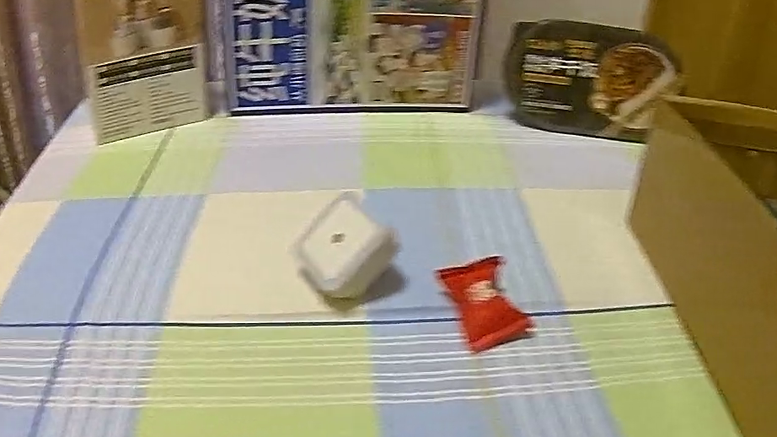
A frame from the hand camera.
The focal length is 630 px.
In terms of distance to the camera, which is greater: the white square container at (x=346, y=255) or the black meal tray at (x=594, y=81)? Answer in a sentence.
Of the white square container at (x=346, y=255) and the black meal tray at (x=594, y=81), the one farther from the camera is the black meal tray.
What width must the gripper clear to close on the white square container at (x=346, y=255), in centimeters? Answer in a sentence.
To fit around the white square container at (x=346, y=255), the fingers should spread 6.3 cm.
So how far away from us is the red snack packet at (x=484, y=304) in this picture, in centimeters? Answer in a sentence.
The distance between the lens and the red snack packet at (x=484, y=304) is 42.5 cm.
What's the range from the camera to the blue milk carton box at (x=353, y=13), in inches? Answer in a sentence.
The blue milk carton box at (x=353, y=13) sits 24.1 in from the camera.
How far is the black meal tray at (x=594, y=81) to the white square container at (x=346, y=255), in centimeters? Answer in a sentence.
The real-world distance between the black meal tray at (x=594, y=81) and the white square container at (x=346, y=255) is approximately 40.2 cm.
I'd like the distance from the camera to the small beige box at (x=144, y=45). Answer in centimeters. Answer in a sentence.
Looking through the camera, the small beige box at (x=144, y=45) is about 56.0 cm away.
